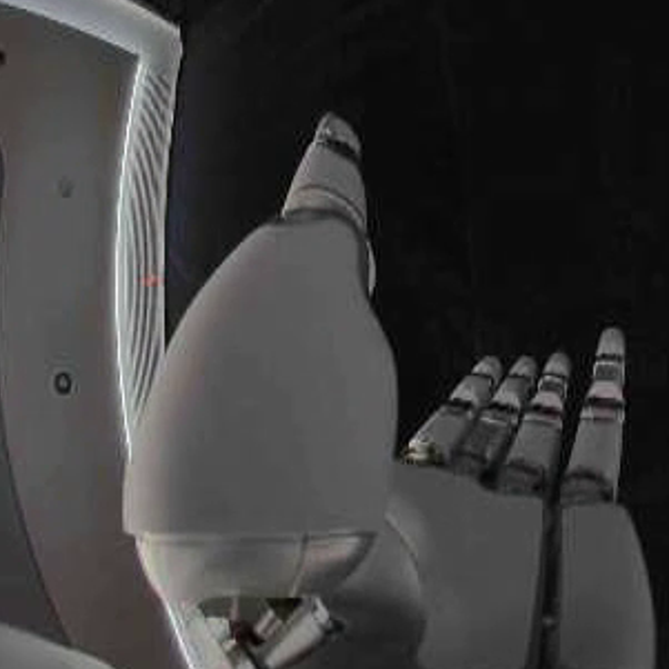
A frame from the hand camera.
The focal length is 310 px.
Work out how far the spot at [136, 205] is from the camera's viewpoint.
[A] 0.71 meters
[B] 1.39 meters
[C] 0.36 meters
B
What's the camera's distance to the spot at [190, 83]?
[A] 1.25 meters
[B] 2.20 meters
A
Between the spot at [190, 83] and the spot at [170, 114], what's the distance?
[A] 0.12 meters
[B] 0.22 meters
[C] 0.06 meters
[D] 0.43 meters
B
